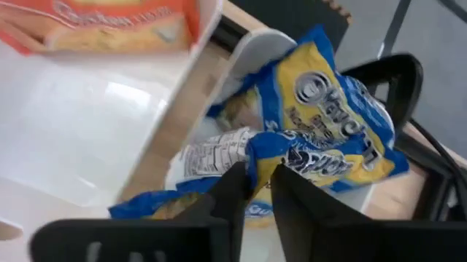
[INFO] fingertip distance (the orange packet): 160 mm.
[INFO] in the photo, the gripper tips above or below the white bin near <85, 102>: Below.
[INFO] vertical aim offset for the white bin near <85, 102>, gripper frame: 11 mm up.
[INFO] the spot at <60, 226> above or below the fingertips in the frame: Below.
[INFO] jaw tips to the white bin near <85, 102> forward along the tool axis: 94 mm.
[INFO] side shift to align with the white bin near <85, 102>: 135 mm left.
